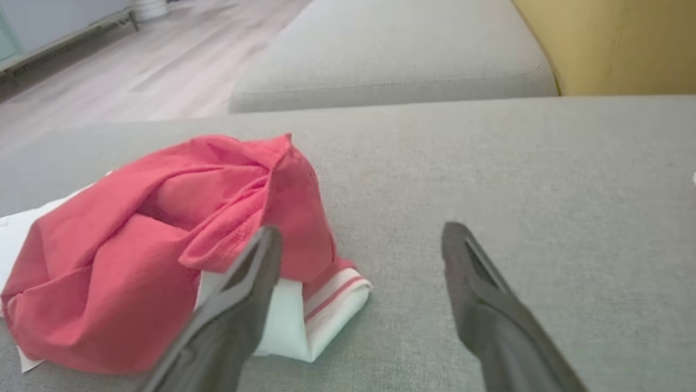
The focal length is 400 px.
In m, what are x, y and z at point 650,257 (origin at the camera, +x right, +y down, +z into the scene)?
(0.182, 0.037, 0.231)

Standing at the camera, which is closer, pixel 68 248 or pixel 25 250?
pixel 68 248

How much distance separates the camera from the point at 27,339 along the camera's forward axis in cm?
20.5

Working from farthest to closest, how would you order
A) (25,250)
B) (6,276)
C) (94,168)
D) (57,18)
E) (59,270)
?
(57,18) > (94,168) > (6,276) > (25,250) > (59,270)

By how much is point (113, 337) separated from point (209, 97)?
1.60 meters

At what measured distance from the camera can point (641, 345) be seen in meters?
0.19

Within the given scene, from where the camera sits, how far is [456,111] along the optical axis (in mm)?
423

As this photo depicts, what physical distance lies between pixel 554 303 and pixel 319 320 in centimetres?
13.2

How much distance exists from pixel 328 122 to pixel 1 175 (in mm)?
409

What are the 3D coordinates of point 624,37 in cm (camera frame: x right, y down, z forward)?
(35.0, -20.1, 49.2)

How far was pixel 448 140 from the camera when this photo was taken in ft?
1.21

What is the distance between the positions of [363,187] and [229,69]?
1792 mm

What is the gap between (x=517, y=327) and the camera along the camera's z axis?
72mm

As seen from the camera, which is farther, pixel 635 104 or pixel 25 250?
pixel 635 104

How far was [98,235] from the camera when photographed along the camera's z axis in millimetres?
222

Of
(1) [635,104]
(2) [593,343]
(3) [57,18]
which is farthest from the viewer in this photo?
(3) [57,18]

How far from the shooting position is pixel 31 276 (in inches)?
9.72

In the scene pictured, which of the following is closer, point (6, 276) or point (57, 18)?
point (6, 276)

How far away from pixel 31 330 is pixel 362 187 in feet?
0.74

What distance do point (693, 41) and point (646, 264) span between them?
1.332 feet

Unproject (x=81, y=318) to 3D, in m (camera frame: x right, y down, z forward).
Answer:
(-0.136, 0.063, 0.202)

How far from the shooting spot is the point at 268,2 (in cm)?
313.7

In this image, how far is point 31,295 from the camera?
0.666 feet
